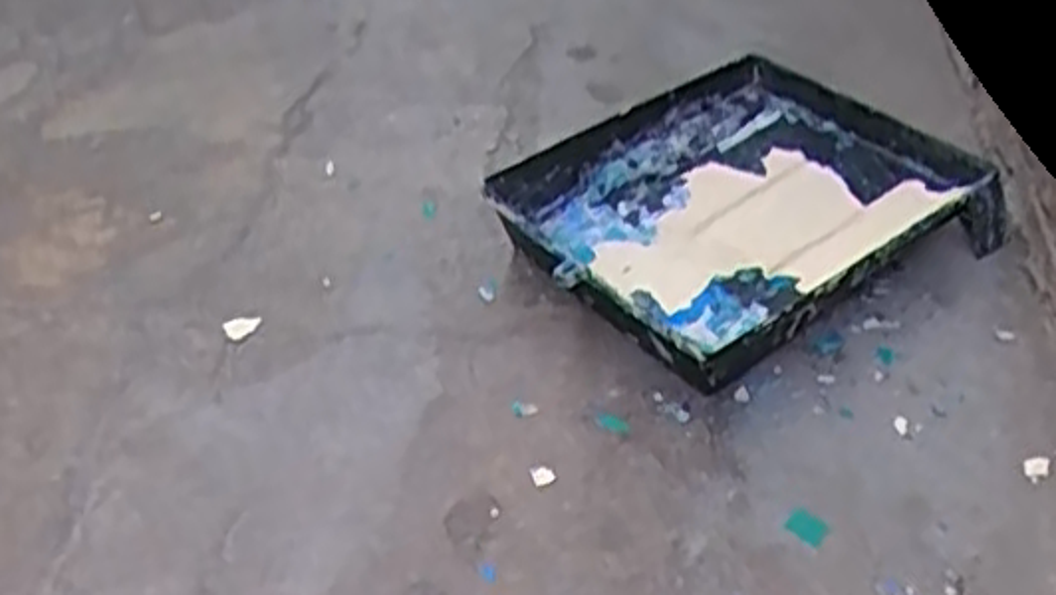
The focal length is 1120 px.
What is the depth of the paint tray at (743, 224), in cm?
100.8
